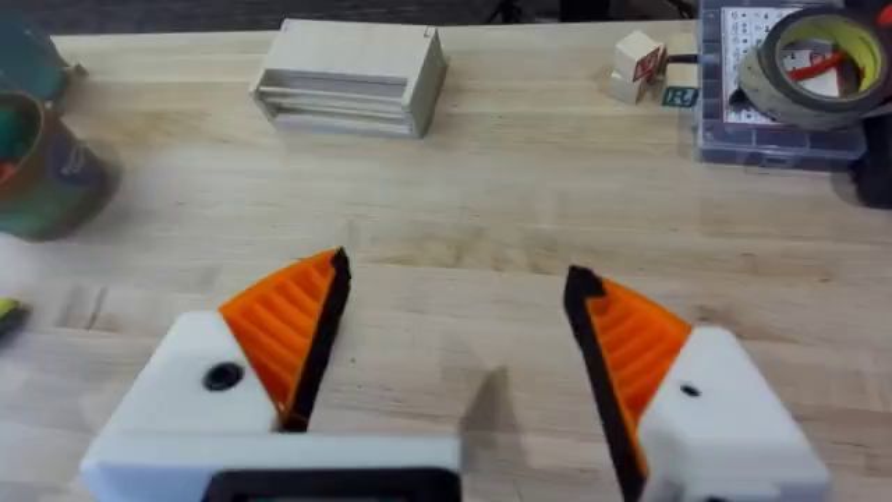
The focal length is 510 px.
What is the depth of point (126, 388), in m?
0.470
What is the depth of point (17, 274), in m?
0.547
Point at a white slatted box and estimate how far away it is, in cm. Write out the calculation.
Pixel: (351, 75)
Endpoints: (262, 70), (441, 83)
Apparent size = √((441 − 262)² + (83 − 70)²) = 179 px
True size ≈ 19.5 cm
Depth = focal length × true size / apparent size = 510 × 19.5 / 179 = 55.6 cm
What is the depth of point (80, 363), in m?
0.488
